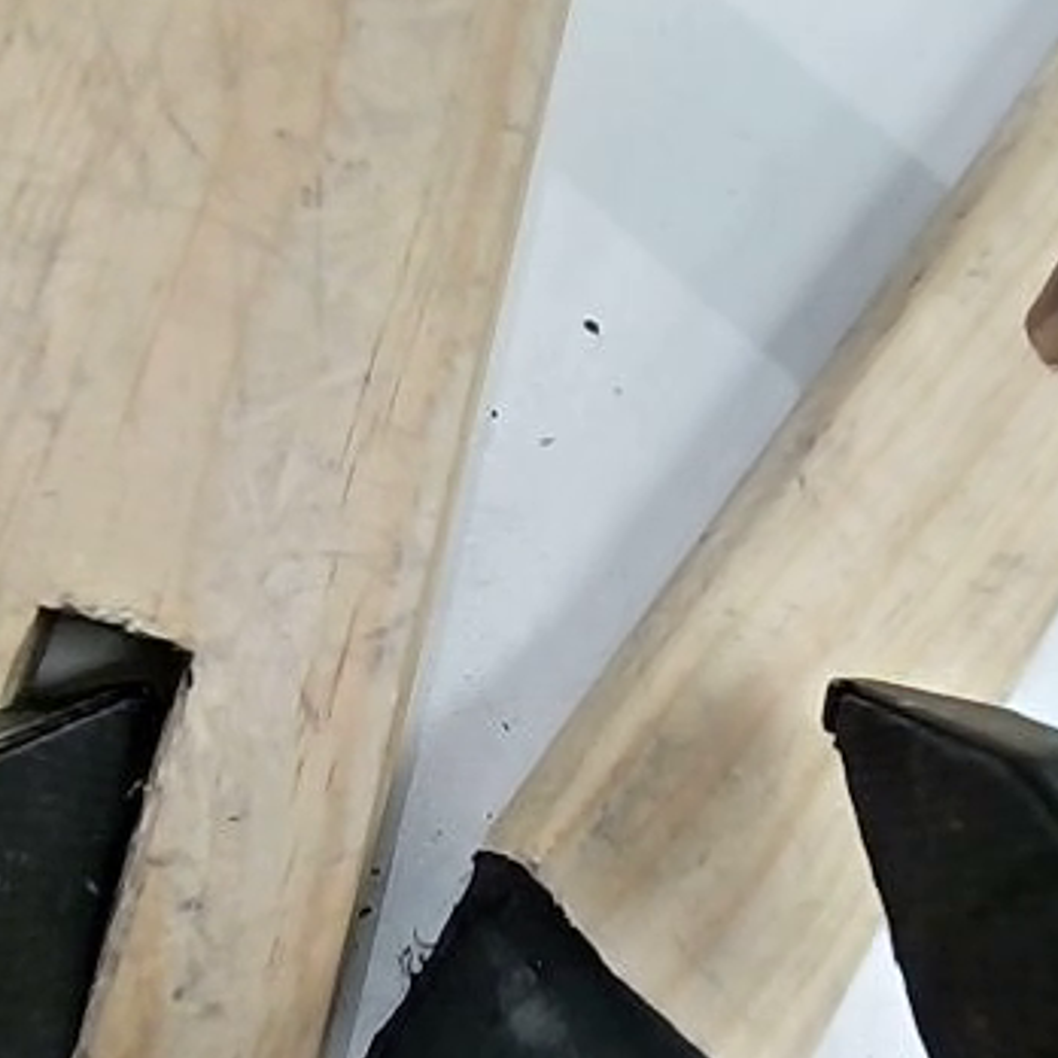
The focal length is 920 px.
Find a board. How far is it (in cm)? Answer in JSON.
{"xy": [910, 533], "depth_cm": 11.2}
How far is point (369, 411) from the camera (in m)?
0.09
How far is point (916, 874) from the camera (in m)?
0.08
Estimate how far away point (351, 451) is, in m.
0.09
